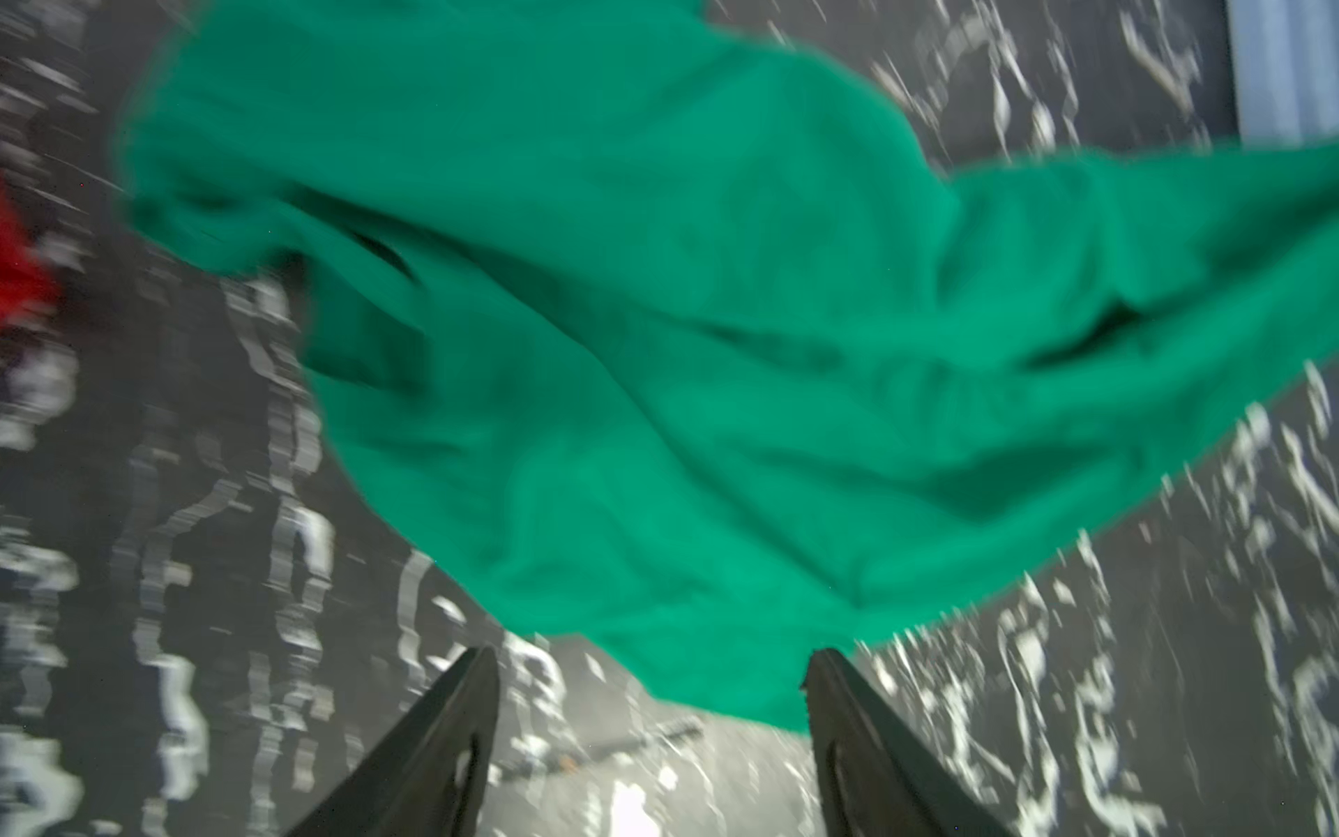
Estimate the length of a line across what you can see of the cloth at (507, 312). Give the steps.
True span ≈ 48.8 cm
Opposite edges: (143, 231), (1181, 464)
Apparent span = √((1181 − 143)² + (464 − 231)²) = 1064 px
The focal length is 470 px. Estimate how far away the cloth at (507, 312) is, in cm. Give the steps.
Distance from the camera = focal length × true span ÷ apparent span = 470 × 48.8 ÷ 1064 = 21.6 cm
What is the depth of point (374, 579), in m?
0.203
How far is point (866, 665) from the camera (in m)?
0.226
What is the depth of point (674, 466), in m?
0.203
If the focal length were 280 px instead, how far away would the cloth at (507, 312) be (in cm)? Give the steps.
Distance from the camera = focal length × true span ÷ apparent span = 280 × 48.8 ÷ 1064 = 12.8 cm
